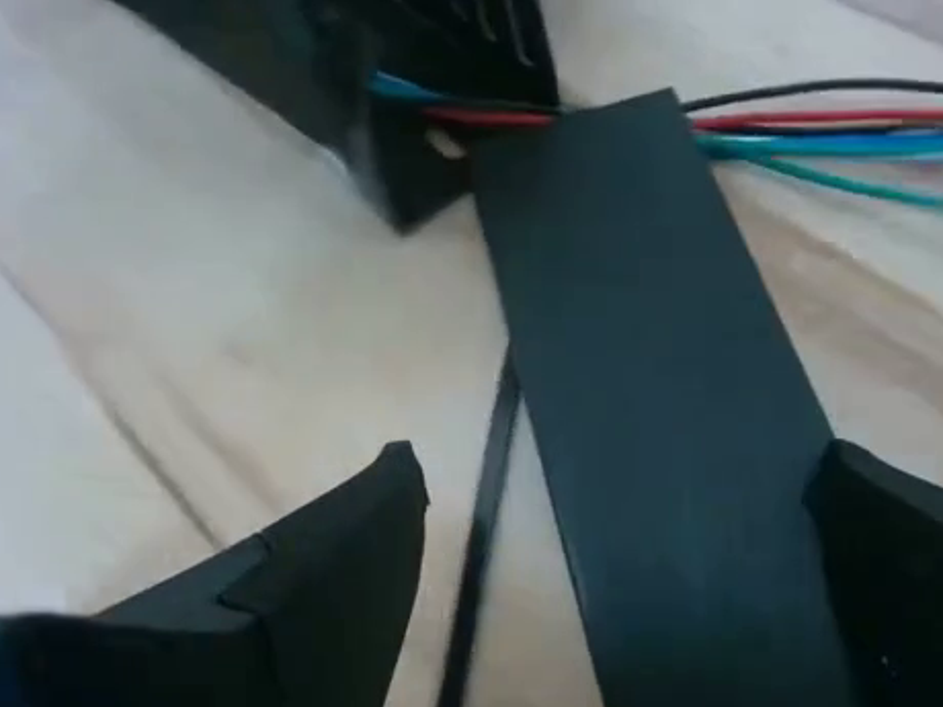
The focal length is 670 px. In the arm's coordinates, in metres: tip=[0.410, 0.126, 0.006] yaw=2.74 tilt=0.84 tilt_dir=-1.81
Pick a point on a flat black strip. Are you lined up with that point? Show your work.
Flat black strip: at (648, 386)
Going straight down, the gripper lands at: (639, 485)
Error right in the image ≈ 0.003 m
Error up in the image ≈ 0.019 m
Image right, in the arm's axes = (cos(yaw), sin(yaw)) = (cos(2.74), sin(2.74)) = (-0.920, 0.391)
Image up, in the arm's axes = (-sin(yaw), cos(yaw)) = (-0.391, -0.920)
Move = error right × image right + error up × image up = 0.003 × (-0.920, 0.391) + 0.019 × (-0.391, -0.920) = (-0.010, -0.016) m
New position = tip + move = (0.410, 0.126) + (-0.010, -0.016) = (0.400, 0.110) m
Distance to move = √((-0.010)² + (-0.016)²) = 0.019 m
Lined up (within 0.02 m)? 0.019 < 0.02, so yes
